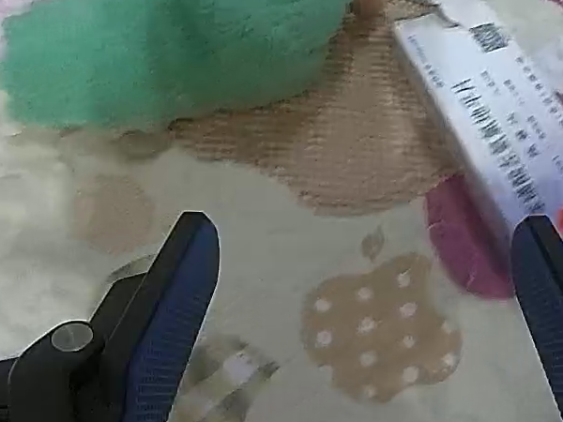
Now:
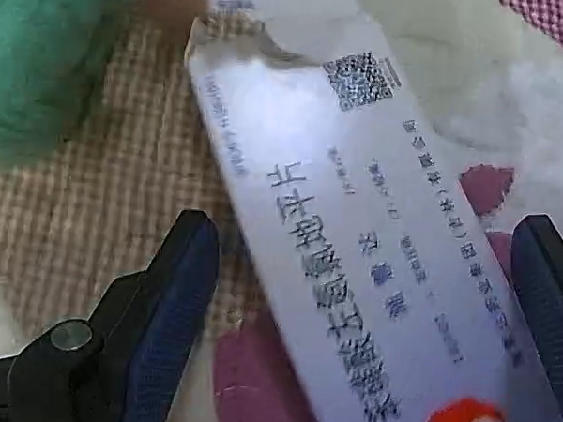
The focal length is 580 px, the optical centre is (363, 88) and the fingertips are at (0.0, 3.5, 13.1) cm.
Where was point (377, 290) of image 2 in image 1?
[521, 143]
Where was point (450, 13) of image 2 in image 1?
[521, 5]
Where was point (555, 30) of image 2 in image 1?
out of view
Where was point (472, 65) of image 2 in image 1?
[538, 35]
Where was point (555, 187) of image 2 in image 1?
out of view
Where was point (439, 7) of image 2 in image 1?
[513, 2]
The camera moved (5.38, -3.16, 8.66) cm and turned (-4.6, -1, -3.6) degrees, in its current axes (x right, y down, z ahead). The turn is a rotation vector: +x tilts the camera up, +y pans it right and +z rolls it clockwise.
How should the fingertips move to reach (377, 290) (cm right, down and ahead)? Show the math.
Same point in image 1: (521, 143)
Lens distortion: small
With the camera's turn undone = (521, 143) rotated by (4.6, 1, 3.6) degrees = (529, 107)
Shift in y = 107 - 290 = -183 px
Pixels from centre = 107 - 88 = 19 px
Depth = (focal length * move down - pixels from centre * move ahead) / shift = (580 * (-3.16) - 19 * 8.66) / (-183) = (-1832.8 - 164.54) / (-183) = -1997.34 / (-183) = 10.9 cm
Right of the camera: about 0.3 cm
Down from the camera: about 4.0 cm
Offset = (right, down, depth) - fingertips = (0.3, 4.0, 10.9) - (0.0, 3.5, 13.1) = (0.3, 0.5, -2.2) cm
Between the fingers? yes
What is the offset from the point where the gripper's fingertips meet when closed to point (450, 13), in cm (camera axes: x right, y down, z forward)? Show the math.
Same point in image 1: (521, 5)
Lens distortion: too large to triangulate
Estimated depth: about 16.3 cm
Right of the camera = (x - centre x) * depth / focal length = (450 - 363) * 16.3 / 580 = 2.4 cm
Down from the camera = (y - centre y) * depth / focal length = (13 - 88) * 16.3 / 580 = -2.1 cm
Offset = (right, down, depth) - fingertips = (2.4, -2.1, 16.3) - (0.0, 3.5, 13.1) = (2.4, -5.6, 3.2) cm
Between the fingers? no
